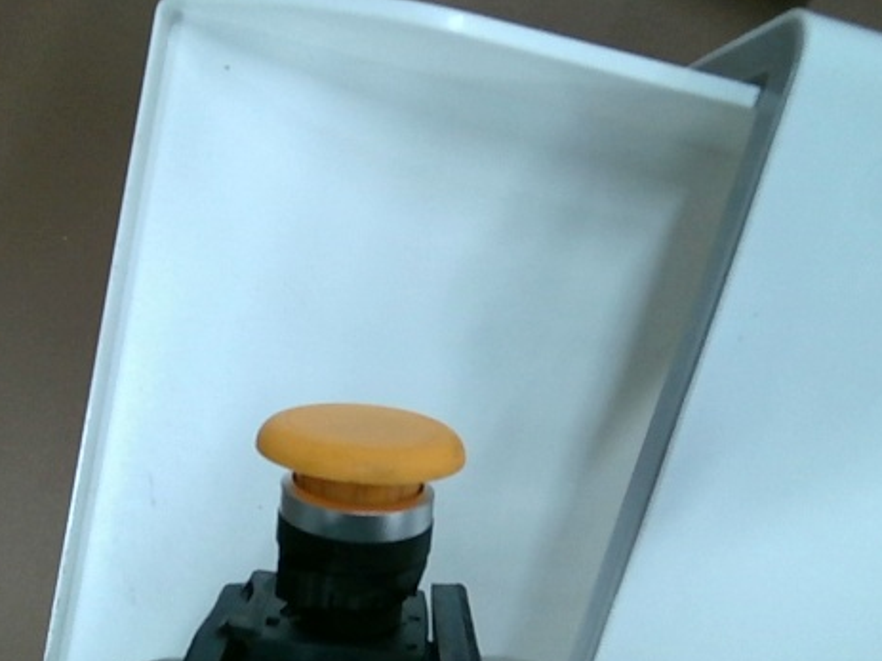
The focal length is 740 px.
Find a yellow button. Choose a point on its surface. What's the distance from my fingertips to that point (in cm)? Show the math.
Where the fingertips would meet: pixel (342, 622), depth ≈ 16.4 cm
Yellow button: pixel (345, 444), depth ≈ 13.7 cm
Forward = object depth - fingertip depth = 13.7 - 16.4 = -2.7 cm
Right of the fingertips ≈ 0.2 cm
Down from the fingertips ≈ -4.3 cm
Distance = sqrt(forward^2 + right^2 + down^2) = sqrt((-2.7)^2 + 0.2^2 + (-4.3)^2) = 5.1 cm
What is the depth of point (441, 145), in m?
0.23
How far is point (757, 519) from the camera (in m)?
0.20
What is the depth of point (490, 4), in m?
0.42
